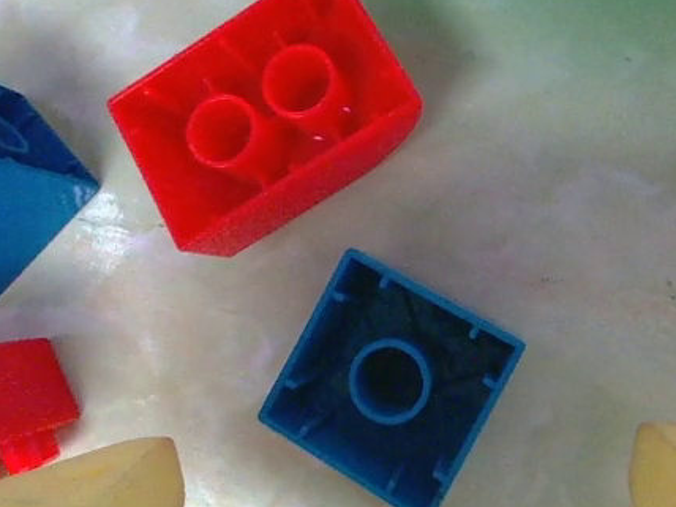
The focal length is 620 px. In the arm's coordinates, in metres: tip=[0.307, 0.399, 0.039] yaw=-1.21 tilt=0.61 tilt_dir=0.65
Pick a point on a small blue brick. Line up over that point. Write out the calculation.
Small blue brick: at (394, 376)
Going straight down, the gripper lands at: (416, 445)
Offset right in the image ≈ -0.005 m
Offset up in the image ≈ 0.010 m
Image right, in the arm's axes = (cos(yaw), sin(yaw)) = (cos(-1.21), sin(-1.21)) = (0.353, -0.936)
Image up, in the arm's axes = (-sin(yaw), cos(yaw)) = (0.936, 0.353)
Move = offset right * image right + offset up * image up = -0.005 * (0.353, -0.936) + 0.010 * (0.936, 0.353) = (0.008, 0.008) m
New position = tip + move = (0.307, 0.399) + (0.008, 0.008) = (0.315, 0.407) m
Distance to move = sqrt(0.008^2 + 0.008^2) = 0.011 m
Already lined up (within 0.02 m)? 0.011 < 0.02, so yes
